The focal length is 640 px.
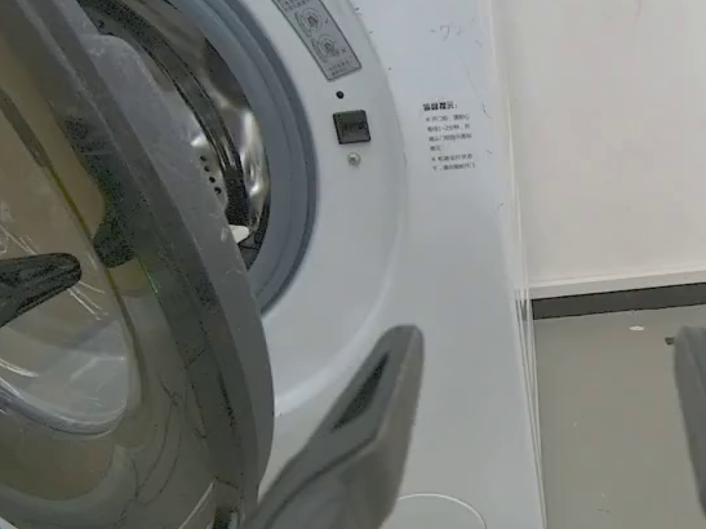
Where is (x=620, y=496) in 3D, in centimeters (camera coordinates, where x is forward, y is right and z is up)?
(68.5, 30.8, -27.5)

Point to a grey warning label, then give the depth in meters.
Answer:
[305,16], 0.438 meters

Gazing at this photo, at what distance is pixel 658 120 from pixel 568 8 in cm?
20.6

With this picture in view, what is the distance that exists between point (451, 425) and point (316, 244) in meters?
0.191

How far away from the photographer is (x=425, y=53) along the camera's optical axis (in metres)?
0.410

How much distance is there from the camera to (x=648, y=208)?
92.4cm

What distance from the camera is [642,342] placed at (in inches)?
36.86

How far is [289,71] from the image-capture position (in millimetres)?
458

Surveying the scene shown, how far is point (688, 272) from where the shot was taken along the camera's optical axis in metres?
0.952

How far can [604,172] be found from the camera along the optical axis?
919mm

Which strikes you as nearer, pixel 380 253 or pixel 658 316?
pixel 380 253

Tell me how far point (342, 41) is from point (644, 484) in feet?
1.937

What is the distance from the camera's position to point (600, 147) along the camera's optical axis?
2.970 feet

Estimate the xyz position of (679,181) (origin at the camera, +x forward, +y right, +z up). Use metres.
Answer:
(0.895, 0.492, 0.134)

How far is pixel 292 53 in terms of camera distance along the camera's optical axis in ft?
1.481

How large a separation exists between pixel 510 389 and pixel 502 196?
0.171 meters

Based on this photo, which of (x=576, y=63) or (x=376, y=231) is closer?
(x=376, y=231)
